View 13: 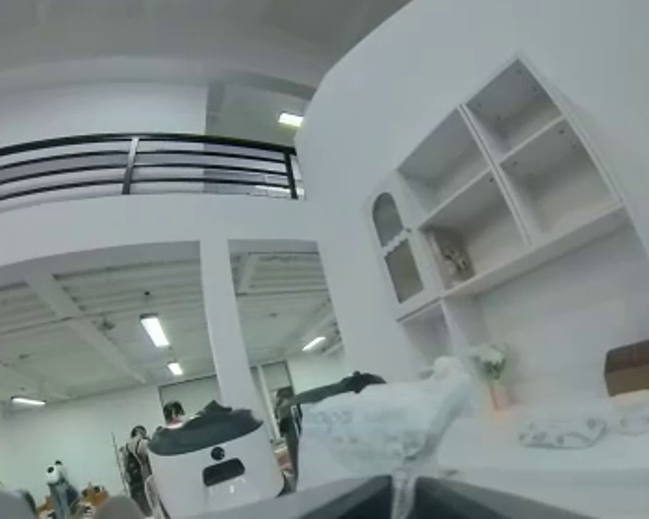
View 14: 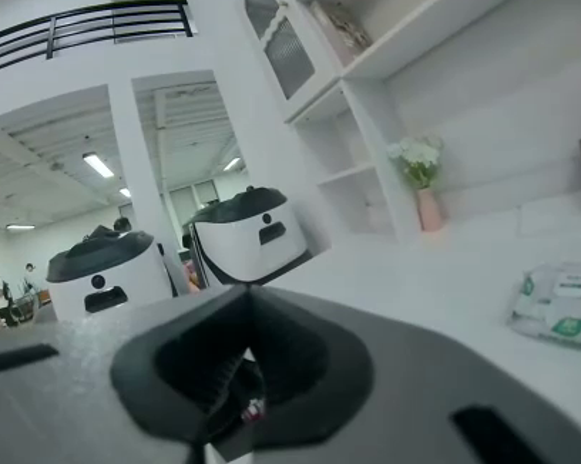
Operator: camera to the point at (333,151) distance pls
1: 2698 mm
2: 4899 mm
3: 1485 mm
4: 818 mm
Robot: 4
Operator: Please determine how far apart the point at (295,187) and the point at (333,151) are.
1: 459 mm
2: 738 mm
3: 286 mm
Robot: 1
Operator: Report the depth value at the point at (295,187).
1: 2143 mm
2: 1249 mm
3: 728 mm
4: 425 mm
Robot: 2
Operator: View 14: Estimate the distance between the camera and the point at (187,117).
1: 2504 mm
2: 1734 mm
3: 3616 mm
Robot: 1
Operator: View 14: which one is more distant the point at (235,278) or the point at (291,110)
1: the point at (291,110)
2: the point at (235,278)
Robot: 2
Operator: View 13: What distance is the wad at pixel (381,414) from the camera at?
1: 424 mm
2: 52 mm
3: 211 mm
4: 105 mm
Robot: 4
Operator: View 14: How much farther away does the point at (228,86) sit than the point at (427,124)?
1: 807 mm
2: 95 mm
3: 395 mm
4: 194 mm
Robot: 1
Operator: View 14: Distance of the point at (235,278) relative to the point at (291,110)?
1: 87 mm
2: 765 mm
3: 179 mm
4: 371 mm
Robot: 2
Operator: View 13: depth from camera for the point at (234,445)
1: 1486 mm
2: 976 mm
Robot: 2
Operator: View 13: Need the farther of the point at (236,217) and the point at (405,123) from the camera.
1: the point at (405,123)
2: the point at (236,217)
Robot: 2
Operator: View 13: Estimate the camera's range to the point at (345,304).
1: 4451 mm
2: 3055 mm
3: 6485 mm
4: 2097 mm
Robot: 4
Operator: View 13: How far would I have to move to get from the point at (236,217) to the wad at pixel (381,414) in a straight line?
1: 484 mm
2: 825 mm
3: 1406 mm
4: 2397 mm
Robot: 4
